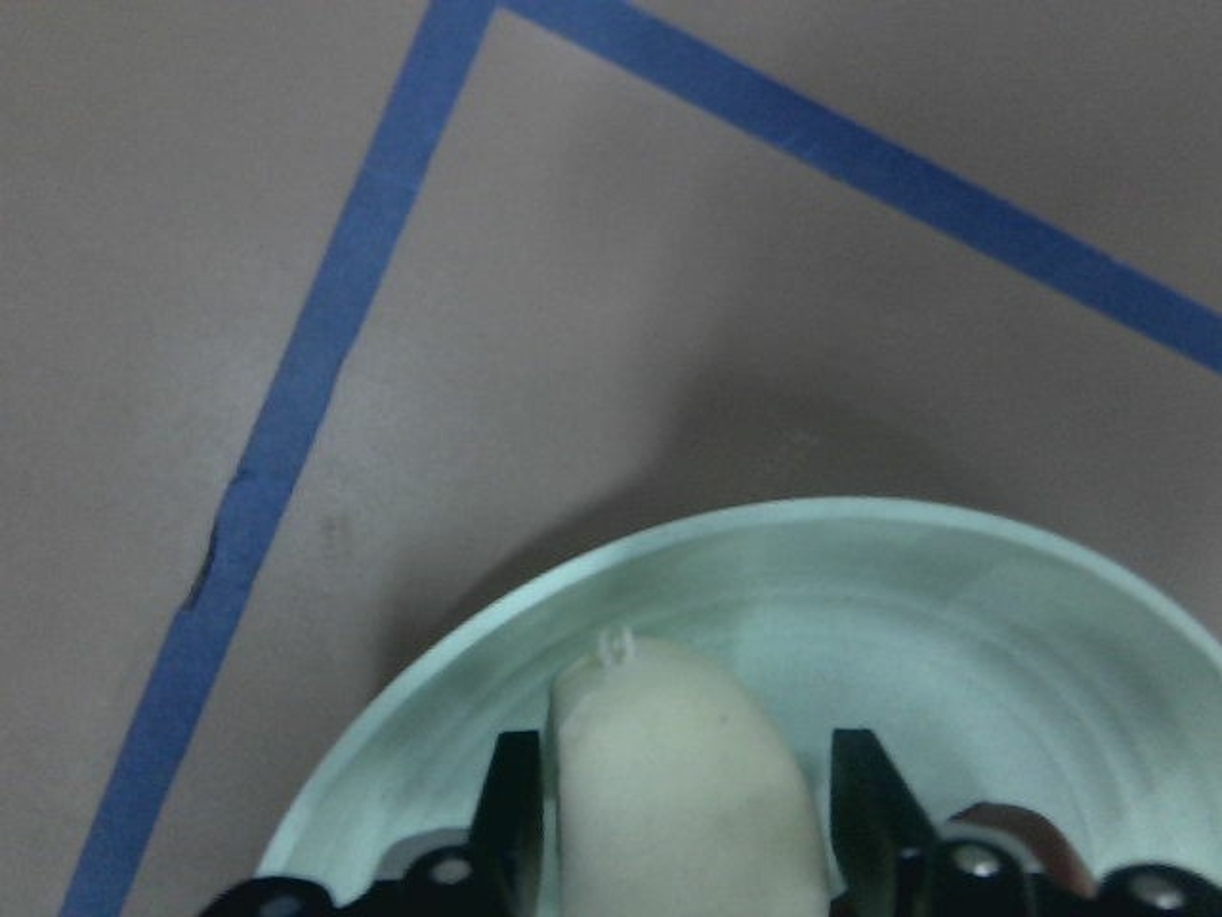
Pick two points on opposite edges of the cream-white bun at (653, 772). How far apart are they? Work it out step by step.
Physical size ≈ 3.9 cm
Opposite edges: (554, 772), (802, 772)
Apparent size = 802 − 554 = 248 px
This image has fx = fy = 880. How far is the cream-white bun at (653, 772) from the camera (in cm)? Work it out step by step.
Distance from the camera = focal length × physical size / apparent size = 880 × 3.9 / 248 = 13.8 cm
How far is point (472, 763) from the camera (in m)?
0.16
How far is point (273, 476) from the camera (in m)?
0.15
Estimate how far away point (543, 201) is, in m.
0.15
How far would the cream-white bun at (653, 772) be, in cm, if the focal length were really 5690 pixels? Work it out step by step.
Distance from the camera = focal length × physical size / apparent size = 5690 × 3.9 / 248 = 89.5 cm
